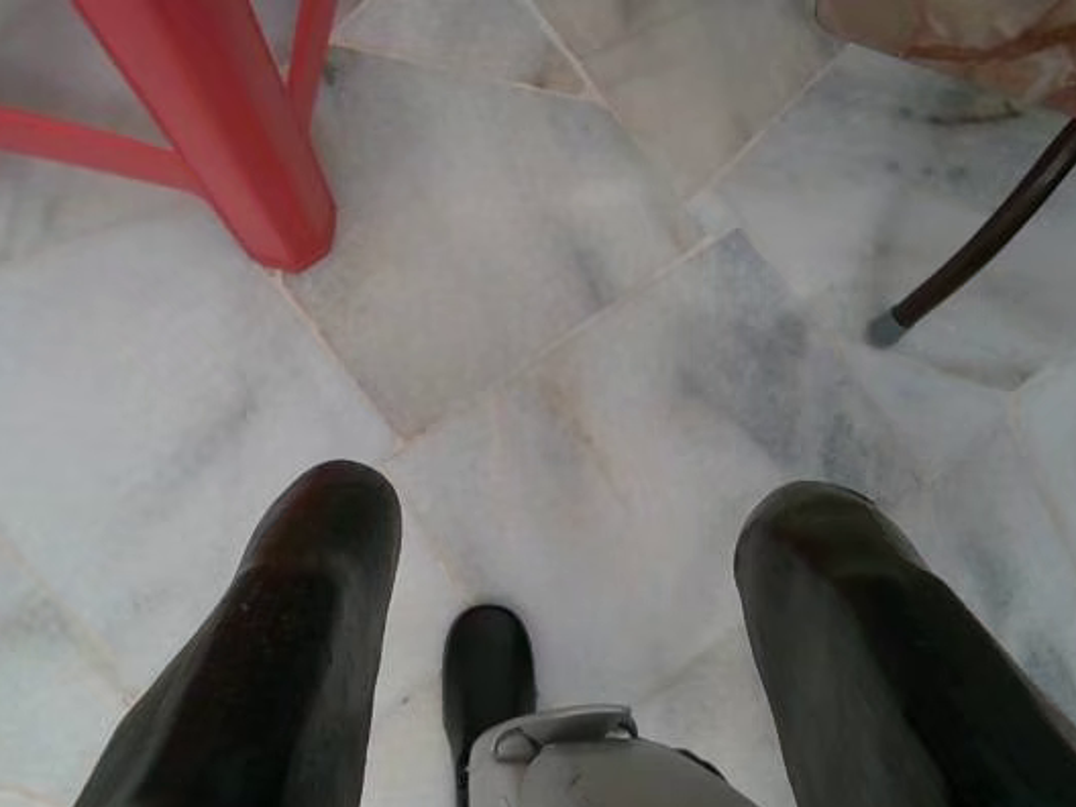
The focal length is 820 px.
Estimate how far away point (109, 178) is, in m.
0.664
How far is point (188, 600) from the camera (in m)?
0.639
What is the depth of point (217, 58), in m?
0.439
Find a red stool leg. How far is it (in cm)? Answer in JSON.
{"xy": [196, 62], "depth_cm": 43.4}
